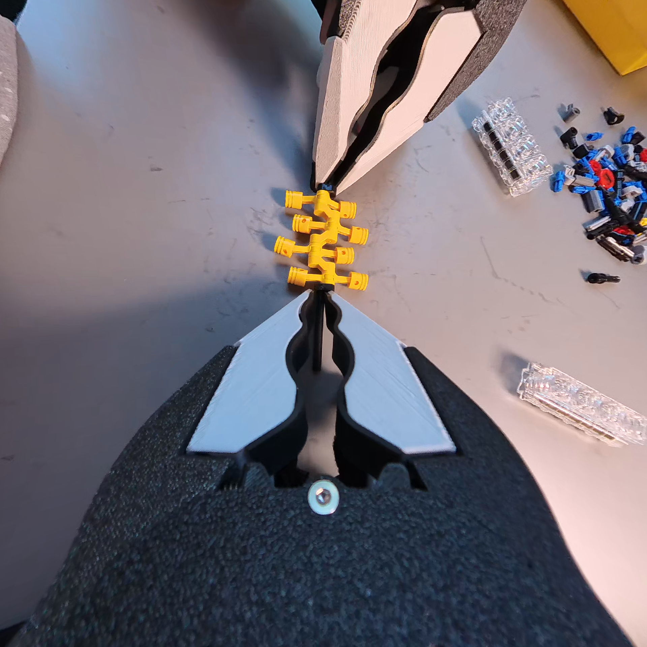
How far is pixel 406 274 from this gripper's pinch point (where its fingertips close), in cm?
5.8

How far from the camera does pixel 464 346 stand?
6.58 inches

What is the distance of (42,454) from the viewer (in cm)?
11.8

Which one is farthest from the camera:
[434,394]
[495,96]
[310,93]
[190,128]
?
[495,96]

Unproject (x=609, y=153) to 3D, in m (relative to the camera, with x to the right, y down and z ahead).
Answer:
(0.231, -0.137, 0.220)

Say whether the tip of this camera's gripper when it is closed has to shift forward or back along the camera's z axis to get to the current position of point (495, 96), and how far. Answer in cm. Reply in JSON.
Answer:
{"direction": "forward", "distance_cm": 6.6}

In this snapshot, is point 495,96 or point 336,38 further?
point 495,96

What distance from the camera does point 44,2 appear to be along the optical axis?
0.164 m

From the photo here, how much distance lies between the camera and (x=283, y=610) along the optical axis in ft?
0.129

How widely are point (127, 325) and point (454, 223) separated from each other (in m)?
0.206

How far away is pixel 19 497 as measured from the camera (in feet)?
0.373

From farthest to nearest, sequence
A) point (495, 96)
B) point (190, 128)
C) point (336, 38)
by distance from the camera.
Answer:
point (495, 96)
point (190, 128)
point (336, 38)

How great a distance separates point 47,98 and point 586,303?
360 mm

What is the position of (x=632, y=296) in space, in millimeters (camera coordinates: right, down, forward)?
(227, -20, 199)

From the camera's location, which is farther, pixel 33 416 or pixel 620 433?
pixel 620 433

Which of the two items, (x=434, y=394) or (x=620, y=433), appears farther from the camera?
(x=620, y=433)

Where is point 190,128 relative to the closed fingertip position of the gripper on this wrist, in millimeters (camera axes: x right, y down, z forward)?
(-81, -104, 12)

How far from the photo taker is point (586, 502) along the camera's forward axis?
0.159 metres

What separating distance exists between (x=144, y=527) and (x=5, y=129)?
0.712 ft

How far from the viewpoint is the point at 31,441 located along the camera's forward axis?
11.9 centimetres

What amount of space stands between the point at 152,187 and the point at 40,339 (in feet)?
0.313

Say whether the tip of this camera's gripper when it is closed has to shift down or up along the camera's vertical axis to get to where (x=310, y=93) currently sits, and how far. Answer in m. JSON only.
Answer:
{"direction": "up", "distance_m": 0.144}

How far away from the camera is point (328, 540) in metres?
0.046

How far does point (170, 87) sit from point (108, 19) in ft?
0.196

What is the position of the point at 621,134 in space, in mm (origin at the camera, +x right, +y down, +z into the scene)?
(260, -165, 237)

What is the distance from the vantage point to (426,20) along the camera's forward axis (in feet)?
0.412

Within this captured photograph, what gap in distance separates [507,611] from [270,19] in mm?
309
